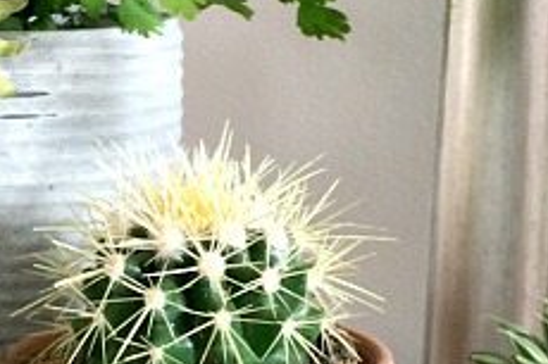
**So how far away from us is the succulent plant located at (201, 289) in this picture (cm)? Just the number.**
65.0

